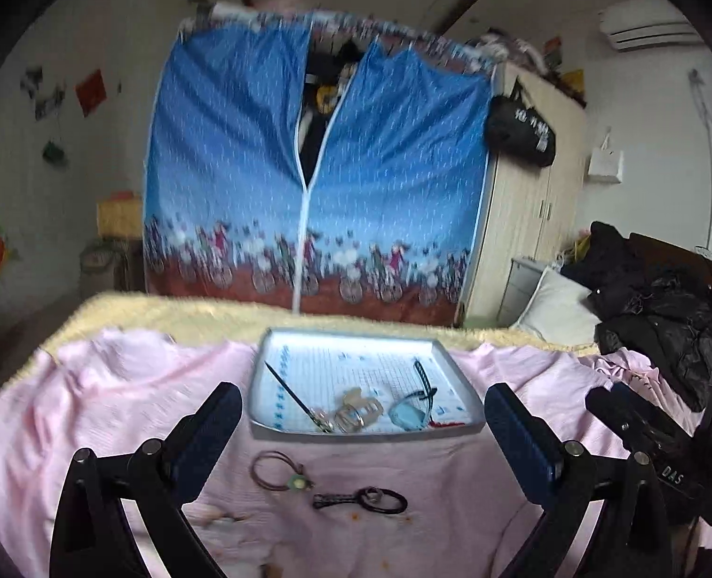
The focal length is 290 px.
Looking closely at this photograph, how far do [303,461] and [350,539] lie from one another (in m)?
0.133

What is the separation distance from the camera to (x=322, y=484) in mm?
274

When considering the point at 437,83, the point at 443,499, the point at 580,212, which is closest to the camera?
the point at 443,499

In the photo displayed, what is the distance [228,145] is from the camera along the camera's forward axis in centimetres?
97.4

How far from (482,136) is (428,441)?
4.113 feet

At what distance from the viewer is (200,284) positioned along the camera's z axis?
112.3cm

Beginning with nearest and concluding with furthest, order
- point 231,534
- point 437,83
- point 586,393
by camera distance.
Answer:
point 231,534, point 586,393, point 437,83

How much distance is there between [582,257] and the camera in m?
1.104

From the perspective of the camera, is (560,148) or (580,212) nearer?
(560,148)

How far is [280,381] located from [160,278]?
3.399 ft

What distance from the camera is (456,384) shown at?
489 millimetres

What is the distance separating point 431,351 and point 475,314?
95.3 centimetres

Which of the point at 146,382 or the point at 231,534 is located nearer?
the point at 231,534

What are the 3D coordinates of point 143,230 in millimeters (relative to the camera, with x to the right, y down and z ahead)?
(-965, -277, 1030)

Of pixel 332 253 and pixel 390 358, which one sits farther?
pixel 332 253

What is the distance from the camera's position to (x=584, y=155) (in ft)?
3.877

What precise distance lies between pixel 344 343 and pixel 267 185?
0.771 meters

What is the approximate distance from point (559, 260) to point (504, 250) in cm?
32.5

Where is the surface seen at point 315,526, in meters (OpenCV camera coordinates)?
(-0.039, 0.218, 0.198)

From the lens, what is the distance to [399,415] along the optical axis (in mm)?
392

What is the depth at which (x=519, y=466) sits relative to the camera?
65mm

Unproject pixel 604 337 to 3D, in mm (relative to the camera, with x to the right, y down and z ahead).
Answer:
(797, 144, 660)

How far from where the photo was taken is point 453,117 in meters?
1.035
